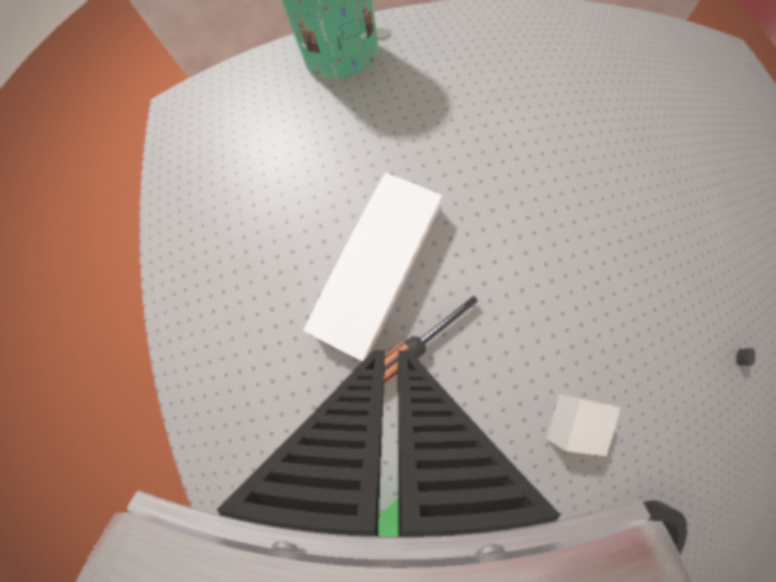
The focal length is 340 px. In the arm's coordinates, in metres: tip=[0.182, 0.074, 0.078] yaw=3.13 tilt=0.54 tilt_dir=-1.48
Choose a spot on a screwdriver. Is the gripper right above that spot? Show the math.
Screwdriver: at (420, 343)
Spot straight below the gripper: (399, 355)
Error right in the image ~ 0.013 m
Error up in the image ~ 0.007 m
Image right, in the arm's axes = (cos(yaw), sin(yaw)) = (cos(3.13), sin(3.13)) = (-1.000, 0.012)
Image up, in the arm's axes = (-sin(yaw), cos(yaw)) = (-0.012, -1.000)
Move = error right * image right + error up * image up = 0.013 * (-1.000, 0.012) + 0.007 * (-0.012, -1.000) = (-0.013, -0.007) m
New position = tip + move = (0.182, 0.074) + (-0.013, -0.007) = (0.169, 0.067) m
Length of the move = sqrt((-0.013)**2 + (-0.007)**2) = 0.015 m
Lined up (within 0.02 m)? 0.015 < 0.02, so yes
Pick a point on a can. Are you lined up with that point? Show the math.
Can: at (334, 35)
Spot straight below the gripper: (399, 355)
Error right in the image ~ -0.052 m
Error up in the image ~ 0.241 m
Image right, in the arm's axes = (cos(yaw), sin(yaw)) = (cos(3.13), sin(3.13)) = (-1.000, 0.012)
Image up, in the arm's axes = (-sin(yaw), cos(yaw)) = (-0.012, -1.000)
Move = error right * image right + error up * image up = -0.052 * (-1.000, 0.012) + 0.241 * (-0.012, -1.000) = (0.049, -0.242) m
New position = tip + move = (0.182, 0.074) + (0.049, -0.242) = (0.231, -0.168) m
Length of the move = sqrt(0.049**2 + (-0.242)**2) = 0.247 m
Lined up (within 0.02 m)? 0.247 >= 0.02, so no
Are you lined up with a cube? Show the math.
Cube: at (582, 425)
Spot straight below the gripper: (399, 355)
Error right in the image ~ 0.118 m
Error up in the image ~ -0.048 m
Image right, in the arm's axes = (cos(yaw), sin(yaw)) = (cos(3.13), sin(3.13)) = (-1.000, 0.012)
Image up, in the arm's axes = (-sin(yaw), cos(yaw)) = (-0.012, -1.000)
Move = error right * image right + error up * image up = 0.118 * (-1.000, 0.012) + (-0.048) * (-0.012, -1.000) = (-0.117, 0.049) m
New position = tip + move = (0.182, 0.074) + (-0.117, 0.049) = (0.065, 0.123) m
Length of the move = sqrt((-0.117)**2 + 0.049**2) = 0.127 m
Lined up (within 0.02 m)? 0.127 >= 0.02, so no
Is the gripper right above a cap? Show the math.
Cap: at (746, 356)
Spot straight below the gripper: (399, 355)
Error right in the image ~ 0.332 m
Error up in the image ~ -0.020 m
Image right, in the arm's axes = (cos(yaw), sin(yaw)) = (cos(3.13), sin(3.13)) = (-1.000, 0.012)
Image up, in the arm's axes = (-sin(yaw), cos(yaw)) = (-0.012, -1.000)
Move = error right * image right + error up * image up = 0.332 * (-1.000, 0.012) + (-0.020) * (-0.012, -1.000) = (-0.332, 0.024) m
New position = tip + move = (0.182, 0.074) + (-0.332, 0.024) = (-0.150, 0.098) m
Length of the move = sqrt((-0.332)**2 + 0.024**2) = 0.333 m
Lined up (within 0.02 m)? 0.333 >= 0.02, so no
